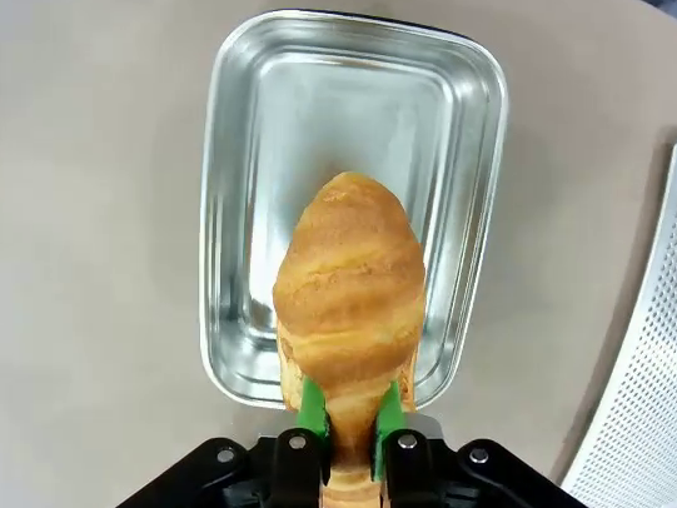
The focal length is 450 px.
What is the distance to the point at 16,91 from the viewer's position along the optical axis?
0.216 m

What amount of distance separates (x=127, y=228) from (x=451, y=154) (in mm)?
187

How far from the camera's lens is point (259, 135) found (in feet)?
0.757

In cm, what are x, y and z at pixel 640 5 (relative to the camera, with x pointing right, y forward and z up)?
(19.1, 21.1, 15.9)

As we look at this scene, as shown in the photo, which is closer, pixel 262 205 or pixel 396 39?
pixel 396 39

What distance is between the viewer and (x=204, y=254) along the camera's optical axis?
198 mm

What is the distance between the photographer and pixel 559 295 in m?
0.271

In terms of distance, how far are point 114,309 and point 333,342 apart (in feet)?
0.654

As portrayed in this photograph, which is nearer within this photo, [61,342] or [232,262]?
[232,262]

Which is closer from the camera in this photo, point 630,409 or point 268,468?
point 268,468

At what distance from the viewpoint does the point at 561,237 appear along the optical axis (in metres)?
0.258

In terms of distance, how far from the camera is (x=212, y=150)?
0.609 feet

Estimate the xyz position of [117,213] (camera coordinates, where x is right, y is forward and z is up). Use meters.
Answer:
(-0.129, 0.243, 0.023)

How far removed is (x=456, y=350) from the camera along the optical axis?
21.6 centimetres

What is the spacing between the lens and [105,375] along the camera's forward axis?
27.7 centimetres

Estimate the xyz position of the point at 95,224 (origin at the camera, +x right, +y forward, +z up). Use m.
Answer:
(-0.145, 0.244, 0.017)

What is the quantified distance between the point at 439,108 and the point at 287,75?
81mm

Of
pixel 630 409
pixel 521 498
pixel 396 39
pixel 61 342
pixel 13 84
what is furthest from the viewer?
pixel 630 409

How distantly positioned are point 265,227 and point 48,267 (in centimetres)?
15.0

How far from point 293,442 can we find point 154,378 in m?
0.217

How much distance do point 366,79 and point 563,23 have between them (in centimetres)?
12.5

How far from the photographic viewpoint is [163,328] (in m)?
0.267

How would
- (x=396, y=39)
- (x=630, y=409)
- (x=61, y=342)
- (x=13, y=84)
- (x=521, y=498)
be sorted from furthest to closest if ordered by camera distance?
1. (x=630, y=409)
2. (x=61, y=342)
3. (x=13, y=84)
4. (x=396, y=39)
5. (x=521, y=498)
